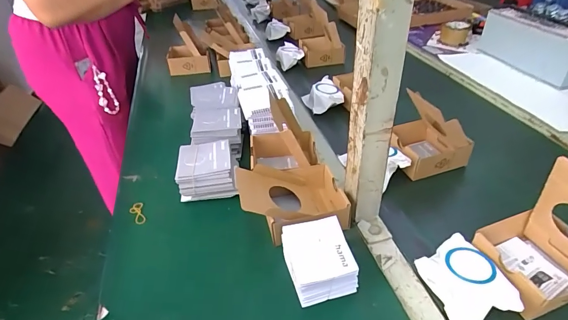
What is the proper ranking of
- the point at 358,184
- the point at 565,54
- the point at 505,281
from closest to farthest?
the point at 505,281, the point at 358,184, the point at 565,54

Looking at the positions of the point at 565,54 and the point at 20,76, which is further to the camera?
the point at 20,76

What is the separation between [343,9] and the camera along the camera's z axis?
1.336 m

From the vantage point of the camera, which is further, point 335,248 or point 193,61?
point 193,61

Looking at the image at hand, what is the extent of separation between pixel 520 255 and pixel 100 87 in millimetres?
923

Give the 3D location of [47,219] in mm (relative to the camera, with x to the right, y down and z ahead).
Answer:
(-1075, 271, 1592)

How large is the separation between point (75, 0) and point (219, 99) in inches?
14.02

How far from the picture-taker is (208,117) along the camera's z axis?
0.654 m

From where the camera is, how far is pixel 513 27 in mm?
865

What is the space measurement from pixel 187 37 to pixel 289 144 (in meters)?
0.561

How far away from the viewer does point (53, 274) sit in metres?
1.334

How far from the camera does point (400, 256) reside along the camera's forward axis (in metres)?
0.469

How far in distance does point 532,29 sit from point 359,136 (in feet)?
2.212

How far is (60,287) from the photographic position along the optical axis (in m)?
1.276

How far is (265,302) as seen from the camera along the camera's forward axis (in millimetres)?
478

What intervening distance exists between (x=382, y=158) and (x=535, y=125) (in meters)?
0.439

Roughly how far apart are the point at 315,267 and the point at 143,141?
0.991m

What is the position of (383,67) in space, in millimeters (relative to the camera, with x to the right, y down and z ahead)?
(106, -98, 374)

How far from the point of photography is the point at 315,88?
0.797 meters

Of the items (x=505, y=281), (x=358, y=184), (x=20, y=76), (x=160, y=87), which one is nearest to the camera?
(x=505, y=281)

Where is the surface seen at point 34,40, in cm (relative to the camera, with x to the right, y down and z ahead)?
(-58.4, -27.8, 81.9)

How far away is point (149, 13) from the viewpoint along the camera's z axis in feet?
4.807

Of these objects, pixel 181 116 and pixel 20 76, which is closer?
pixel 181 116
